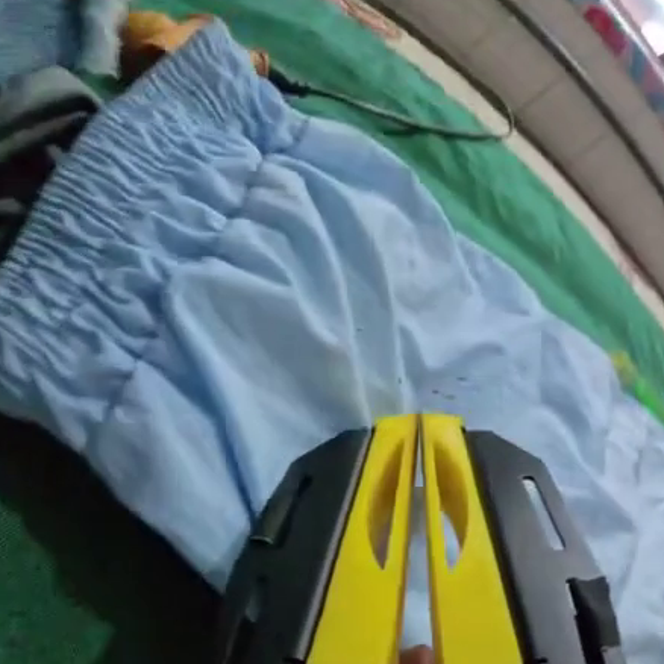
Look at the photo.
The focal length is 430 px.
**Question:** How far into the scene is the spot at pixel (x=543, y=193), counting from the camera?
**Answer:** 55.4 cm

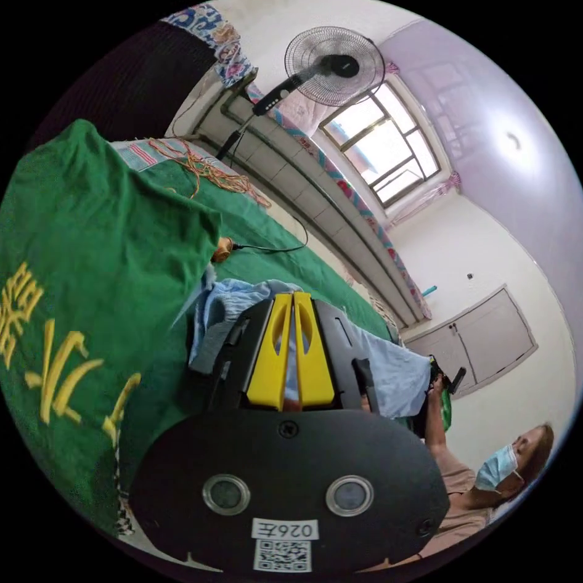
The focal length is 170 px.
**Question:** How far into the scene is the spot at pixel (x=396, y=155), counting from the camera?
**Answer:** 251.1 cm

